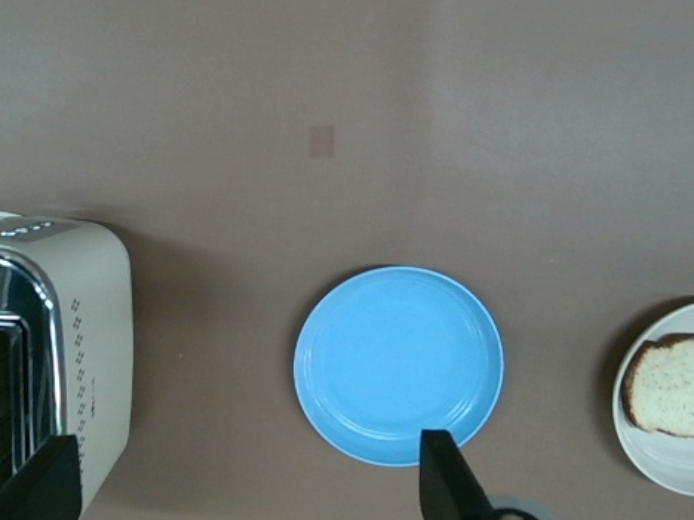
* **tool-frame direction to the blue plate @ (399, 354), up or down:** Down.
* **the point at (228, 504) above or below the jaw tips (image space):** Below.
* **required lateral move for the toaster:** Left.
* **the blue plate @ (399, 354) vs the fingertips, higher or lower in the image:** Higher.
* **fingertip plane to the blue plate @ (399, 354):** 386 mm.
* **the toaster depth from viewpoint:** 377 mm.
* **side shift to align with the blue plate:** 115 mm to the right.
